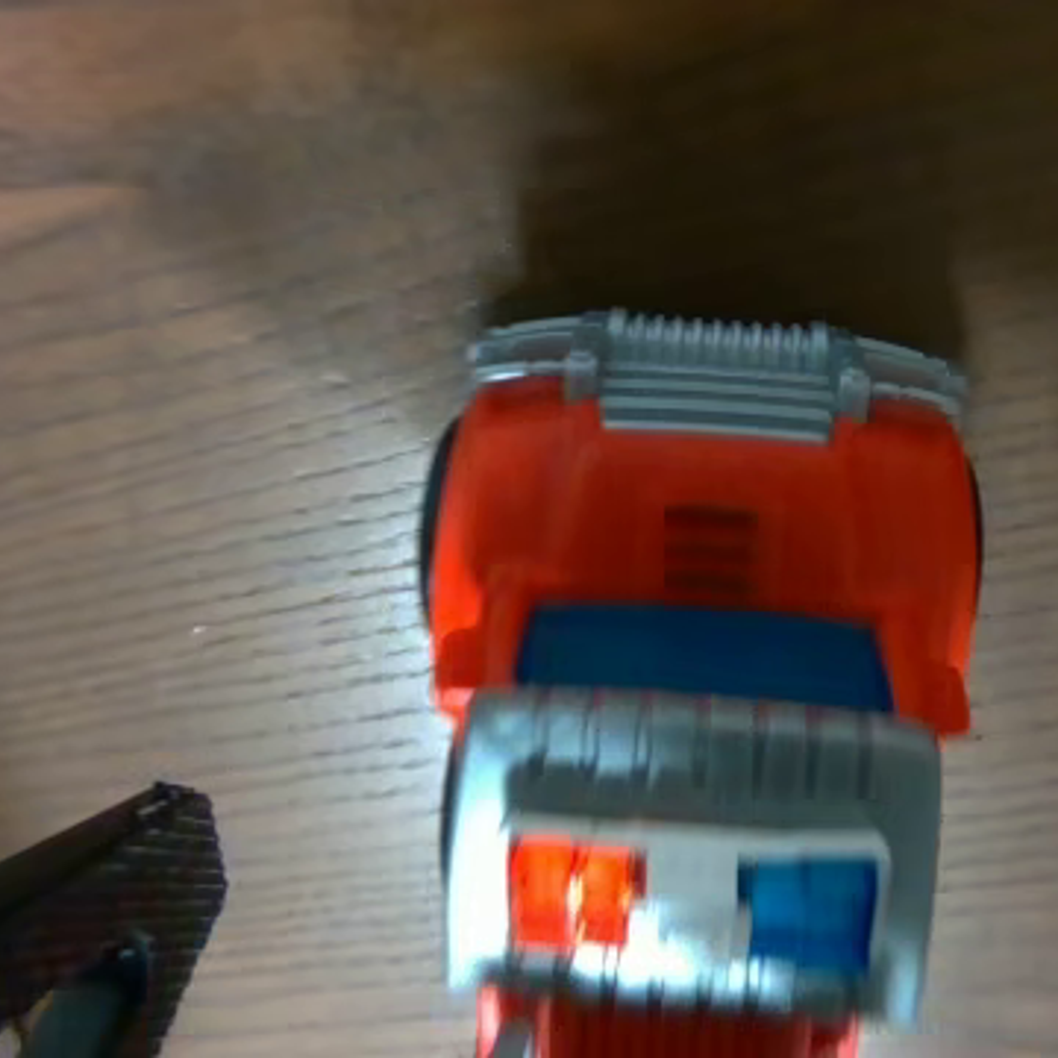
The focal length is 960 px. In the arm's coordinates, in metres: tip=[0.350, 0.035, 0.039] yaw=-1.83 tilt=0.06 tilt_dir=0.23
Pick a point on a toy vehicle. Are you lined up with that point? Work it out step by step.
Toy vehicle: at (700, 509)
Spot straight below the gripper: (653, 874)
Error right in the image ≈ 0.004 m
Error up in the image ≈ 0.034 m
Image right, in the arm's axes = (cos(yaw), sin(yaw)) = (cos(-1.83), sin(-1.83)) = (-0.256, -0.967)
Image up, in the arm's axes = (-sin(yaw), cos(yaw)) = (0.967, -0.256)
Move = error right × image right + error up × image up = 0.004 × (-0.256, -0.967) + 0.034 × (0.967, -0.256) = (0.032, -0.013) m
New position = tip + move = (0.350, 0.035) + (0.032, -0.013) = (0.382, 0.022) m
Length of the move = √(0.032² + (-0.013)²) = 0.035 m
Lined up (within 0.02 m)? 0.035 ≥ 0.02, so no
